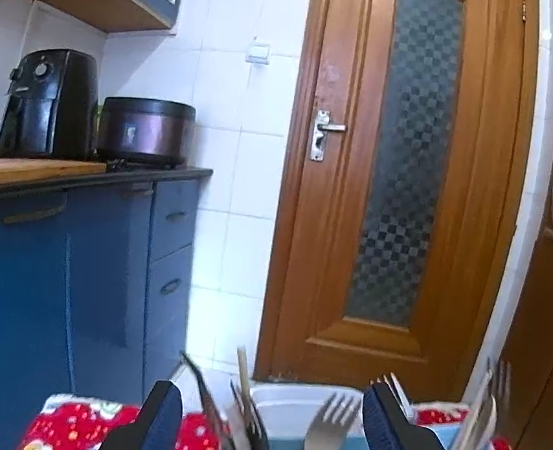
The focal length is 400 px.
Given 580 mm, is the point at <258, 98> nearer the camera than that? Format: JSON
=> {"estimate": false}
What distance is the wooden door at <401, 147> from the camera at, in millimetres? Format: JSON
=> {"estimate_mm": 1335}
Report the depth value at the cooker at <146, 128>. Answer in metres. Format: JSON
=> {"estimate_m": 1.122}
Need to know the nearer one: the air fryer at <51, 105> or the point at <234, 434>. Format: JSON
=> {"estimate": "point at <234, 434>"}
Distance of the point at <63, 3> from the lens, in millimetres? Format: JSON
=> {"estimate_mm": 1023}
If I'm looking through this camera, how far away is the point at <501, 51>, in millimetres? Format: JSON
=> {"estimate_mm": 1214}
